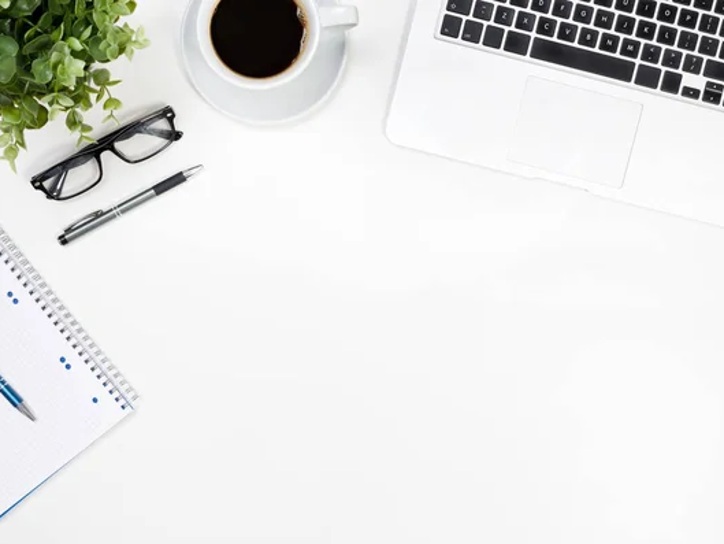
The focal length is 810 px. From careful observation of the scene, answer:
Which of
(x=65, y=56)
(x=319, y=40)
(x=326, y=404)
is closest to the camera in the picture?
(x=65, y=56)

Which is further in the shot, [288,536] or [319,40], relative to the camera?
[288,536]

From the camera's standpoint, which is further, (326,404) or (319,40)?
(326,404)

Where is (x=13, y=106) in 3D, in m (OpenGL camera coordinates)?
(-0.32, 0.15, -0.74)

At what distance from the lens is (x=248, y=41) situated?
0.85m

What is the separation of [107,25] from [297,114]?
0.82 feet

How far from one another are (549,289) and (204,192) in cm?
42

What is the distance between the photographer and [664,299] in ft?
3.19

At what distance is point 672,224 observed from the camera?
0.96 m

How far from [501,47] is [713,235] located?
13.4 inches

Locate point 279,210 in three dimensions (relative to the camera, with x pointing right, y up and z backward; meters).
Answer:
(-0.10, 0.07, -0.95)

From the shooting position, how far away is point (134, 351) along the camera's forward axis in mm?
972

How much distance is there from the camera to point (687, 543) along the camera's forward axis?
1.01 metres

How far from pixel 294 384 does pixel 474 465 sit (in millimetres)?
241

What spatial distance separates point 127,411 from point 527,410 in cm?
48

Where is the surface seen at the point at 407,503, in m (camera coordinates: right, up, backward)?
(0.06, -0.28, -1.00)

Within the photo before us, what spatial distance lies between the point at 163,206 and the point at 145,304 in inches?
4.7

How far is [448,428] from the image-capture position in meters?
0.99

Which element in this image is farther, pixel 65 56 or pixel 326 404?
pixel 326 404

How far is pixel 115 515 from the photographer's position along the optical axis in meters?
0.99

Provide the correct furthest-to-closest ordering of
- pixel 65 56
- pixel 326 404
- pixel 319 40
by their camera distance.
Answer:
pixel 326 404, pixel 319 40, pixel 65 56

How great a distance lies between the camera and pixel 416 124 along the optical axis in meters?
0.91

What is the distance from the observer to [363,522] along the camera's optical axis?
997 mm
